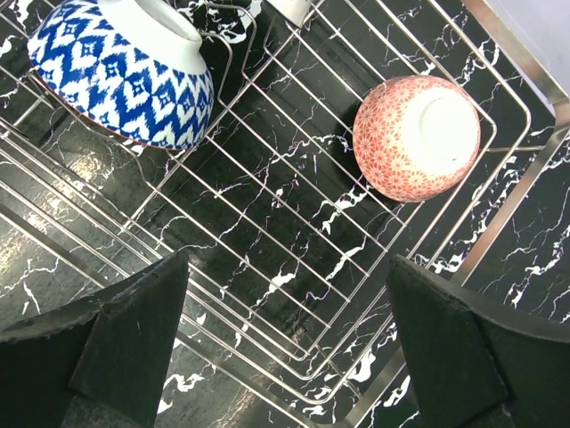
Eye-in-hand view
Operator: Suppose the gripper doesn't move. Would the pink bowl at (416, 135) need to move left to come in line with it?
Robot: yes
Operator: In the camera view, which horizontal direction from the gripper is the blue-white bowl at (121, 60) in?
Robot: left
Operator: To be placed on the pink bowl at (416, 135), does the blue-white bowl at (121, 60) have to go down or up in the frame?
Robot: down
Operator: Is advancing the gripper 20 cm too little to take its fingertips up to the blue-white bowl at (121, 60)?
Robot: no
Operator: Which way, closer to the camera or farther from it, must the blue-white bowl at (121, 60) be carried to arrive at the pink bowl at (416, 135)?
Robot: farther
